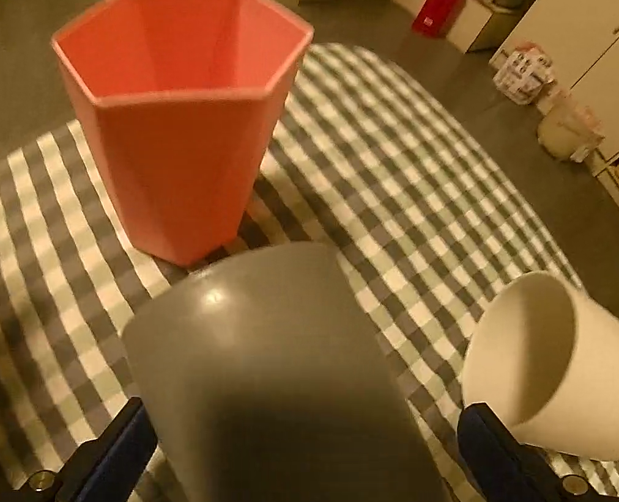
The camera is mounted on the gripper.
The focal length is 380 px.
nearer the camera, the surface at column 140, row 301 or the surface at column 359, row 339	surface at column 359, row 339
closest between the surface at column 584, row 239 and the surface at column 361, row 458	surface at column 361, row 458
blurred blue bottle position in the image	no blurred blue bottle visible
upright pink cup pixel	column 182, row 111
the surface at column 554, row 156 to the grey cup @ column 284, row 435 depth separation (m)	1.174
